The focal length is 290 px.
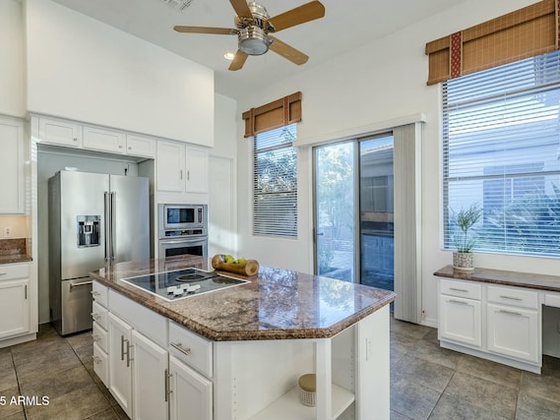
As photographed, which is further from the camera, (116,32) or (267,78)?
(267,78)

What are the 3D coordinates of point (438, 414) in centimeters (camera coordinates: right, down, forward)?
(102, 131, 183)

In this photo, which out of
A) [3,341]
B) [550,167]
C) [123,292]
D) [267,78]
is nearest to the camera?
[123,292]

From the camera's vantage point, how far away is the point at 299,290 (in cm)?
170

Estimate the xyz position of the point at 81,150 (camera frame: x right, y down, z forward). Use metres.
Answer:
(-2.27, -0.69, 3.49)

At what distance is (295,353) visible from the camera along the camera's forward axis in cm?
153

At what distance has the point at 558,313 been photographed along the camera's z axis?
2.44 meters

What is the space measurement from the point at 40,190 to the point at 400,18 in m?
4.63

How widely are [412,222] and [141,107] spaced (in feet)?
11.7

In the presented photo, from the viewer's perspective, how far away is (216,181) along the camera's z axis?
5444 mm

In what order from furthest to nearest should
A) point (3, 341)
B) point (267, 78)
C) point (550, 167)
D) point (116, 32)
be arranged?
point (267, 78)
point (116, 32)
point (3, 341)
point (550, 167)

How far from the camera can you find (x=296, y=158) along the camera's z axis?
15.4 ft

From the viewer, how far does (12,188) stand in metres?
3.17

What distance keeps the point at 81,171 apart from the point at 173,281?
250cm

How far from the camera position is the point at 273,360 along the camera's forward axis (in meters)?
1.39

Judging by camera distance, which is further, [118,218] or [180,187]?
[180,187]

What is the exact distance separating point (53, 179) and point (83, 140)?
550 mm

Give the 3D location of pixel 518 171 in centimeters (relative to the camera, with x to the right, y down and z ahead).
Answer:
(228, -37, 270)

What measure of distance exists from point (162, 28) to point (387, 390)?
4178 millimetres

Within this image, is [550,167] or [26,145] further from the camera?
[26,145]

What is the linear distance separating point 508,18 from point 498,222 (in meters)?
1.95

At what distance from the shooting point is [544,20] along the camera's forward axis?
2.51m

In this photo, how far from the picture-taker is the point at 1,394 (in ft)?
7.26
